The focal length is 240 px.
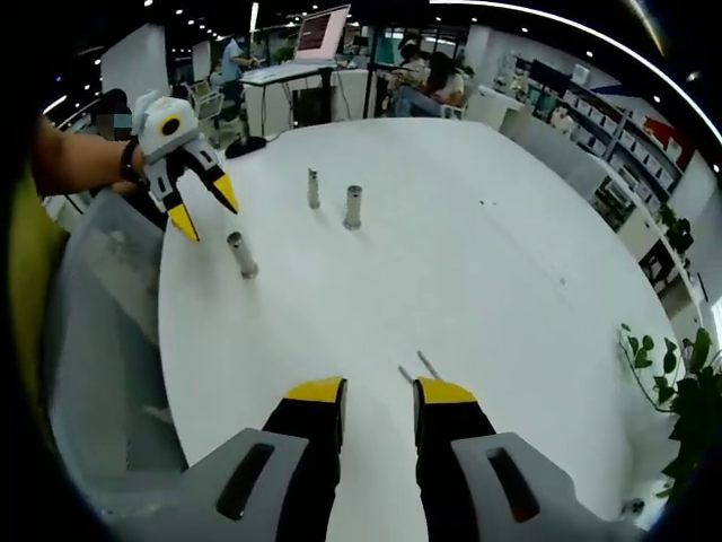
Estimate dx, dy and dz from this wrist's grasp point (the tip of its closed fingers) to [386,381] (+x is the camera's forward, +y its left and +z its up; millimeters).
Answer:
(99, -11, -44)

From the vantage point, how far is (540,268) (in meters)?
0.342

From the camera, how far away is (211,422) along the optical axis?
0.561 ft

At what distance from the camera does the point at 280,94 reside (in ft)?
4.745

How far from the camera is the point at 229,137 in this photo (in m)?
2.146

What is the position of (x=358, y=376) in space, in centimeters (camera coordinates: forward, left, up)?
(22.5, 1.3, -10.0)

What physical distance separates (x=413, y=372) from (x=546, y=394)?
18.8cm

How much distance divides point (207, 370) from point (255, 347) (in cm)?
6.8

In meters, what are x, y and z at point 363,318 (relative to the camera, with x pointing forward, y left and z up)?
(0.263, 0.008, -0.047)

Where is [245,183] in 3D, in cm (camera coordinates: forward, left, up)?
(39.8, 24.6, 18.1)

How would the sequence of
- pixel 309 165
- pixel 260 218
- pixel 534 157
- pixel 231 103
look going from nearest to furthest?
pixel 260 218
pixel 309 165
pixel 534 157
pixel 231 103

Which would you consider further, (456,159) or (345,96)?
(345,96)

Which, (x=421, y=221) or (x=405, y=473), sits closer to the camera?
(x=405, y=473)

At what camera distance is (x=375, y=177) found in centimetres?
43.3

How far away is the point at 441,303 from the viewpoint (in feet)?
0.933

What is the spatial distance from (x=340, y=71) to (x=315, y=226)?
2.012 meters

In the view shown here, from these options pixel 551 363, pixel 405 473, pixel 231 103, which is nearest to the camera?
pixel 405 473

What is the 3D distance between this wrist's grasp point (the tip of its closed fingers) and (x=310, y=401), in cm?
5.1

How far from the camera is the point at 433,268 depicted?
315mm

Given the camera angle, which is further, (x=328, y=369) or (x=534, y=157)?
(x=534, y=157)

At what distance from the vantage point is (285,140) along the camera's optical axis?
0.520m

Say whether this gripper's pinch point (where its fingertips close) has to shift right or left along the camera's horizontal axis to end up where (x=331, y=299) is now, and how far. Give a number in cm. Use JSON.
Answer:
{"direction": "left", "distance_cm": 5.0}

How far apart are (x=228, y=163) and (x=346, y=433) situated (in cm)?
58.1

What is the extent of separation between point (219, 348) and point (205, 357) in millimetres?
21

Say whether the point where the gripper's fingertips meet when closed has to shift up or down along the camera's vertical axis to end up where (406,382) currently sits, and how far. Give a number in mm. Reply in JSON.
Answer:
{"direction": "down", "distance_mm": 46}

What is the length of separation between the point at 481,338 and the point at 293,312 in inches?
8.74

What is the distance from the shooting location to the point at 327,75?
0.671m
